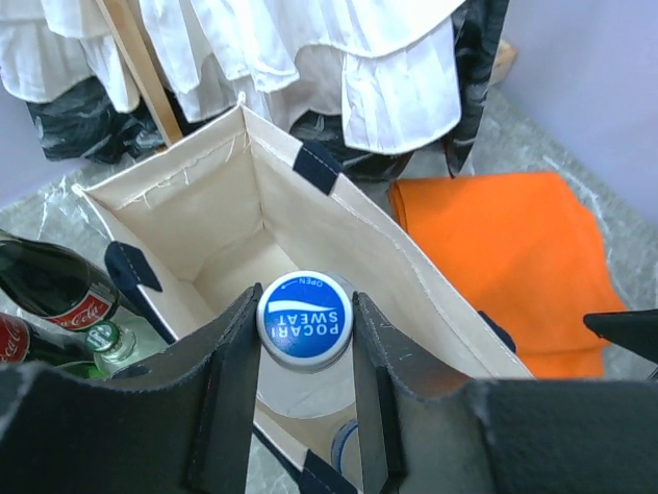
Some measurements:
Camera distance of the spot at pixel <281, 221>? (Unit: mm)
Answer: Looks like 471 millimetres.
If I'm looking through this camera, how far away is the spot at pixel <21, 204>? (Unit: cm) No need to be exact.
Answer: The depth is 56 centimetres.
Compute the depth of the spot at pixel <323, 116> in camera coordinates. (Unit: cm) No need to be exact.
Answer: Roughly 47 centimetres.
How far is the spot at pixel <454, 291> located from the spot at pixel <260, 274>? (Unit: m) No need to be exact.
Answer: That's roughly 0.31 metres.
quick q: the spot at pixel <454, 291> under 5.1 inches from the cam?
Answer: no
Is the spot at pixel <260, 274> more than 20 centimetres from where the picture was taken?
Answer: yes
